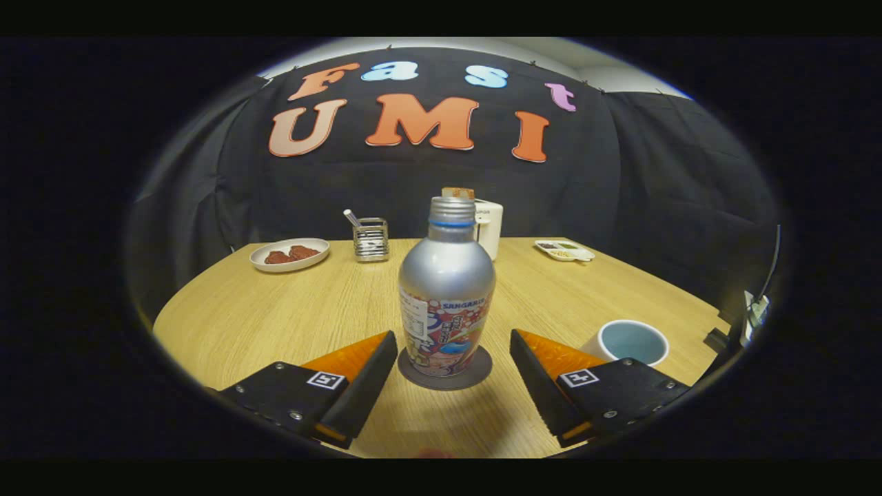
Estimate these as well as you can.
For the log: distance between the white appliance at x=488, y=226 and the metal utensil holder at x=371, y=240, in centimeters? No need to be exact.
about 28 centimeters

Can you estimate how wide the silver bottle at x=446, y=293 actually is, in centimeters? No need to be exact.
about 7 centimeters

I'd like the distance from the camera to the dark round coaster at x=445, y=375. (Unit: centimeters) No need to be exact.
about 21 centimeters

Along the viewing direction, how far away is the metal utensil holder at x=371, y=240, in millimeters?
about 525 millimeters

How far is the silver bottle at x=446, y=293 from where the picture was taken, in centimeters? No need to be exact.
about 15 centimeters

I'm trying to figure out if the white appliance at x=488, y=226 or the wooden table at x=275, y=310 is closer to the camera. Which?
the wooden table

